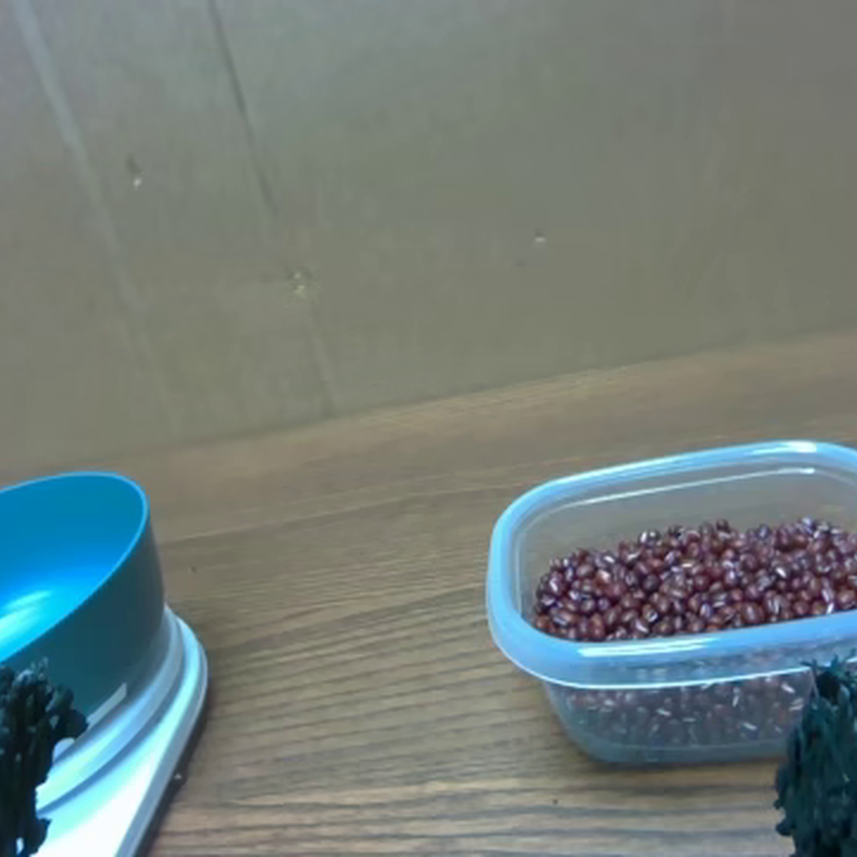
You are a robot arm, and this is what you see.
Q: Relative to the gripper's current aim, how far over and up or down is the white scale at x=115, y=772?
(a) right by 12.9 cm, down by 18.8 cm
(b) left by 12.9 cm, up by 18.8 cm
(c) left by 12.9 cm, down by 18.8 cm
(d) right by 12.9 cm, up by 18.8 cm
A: c
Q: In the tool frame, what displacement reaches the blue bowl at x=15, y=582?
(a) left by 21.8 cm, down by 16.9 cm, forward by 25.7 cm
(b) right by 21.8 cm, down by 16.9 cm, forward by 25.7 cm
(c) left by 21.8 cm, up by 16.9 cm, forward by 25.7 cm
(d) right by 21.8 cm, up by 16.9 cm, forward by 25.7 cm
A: a
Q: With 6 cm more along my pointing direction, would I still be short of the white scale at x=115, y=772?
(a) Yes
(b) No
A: a
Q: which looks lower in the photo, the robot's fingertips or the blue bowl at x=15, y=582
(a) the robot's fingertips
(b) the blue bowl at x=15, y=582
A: a
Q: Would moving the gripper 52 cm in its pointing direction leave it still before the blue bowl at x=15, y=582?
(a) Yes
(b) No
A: b
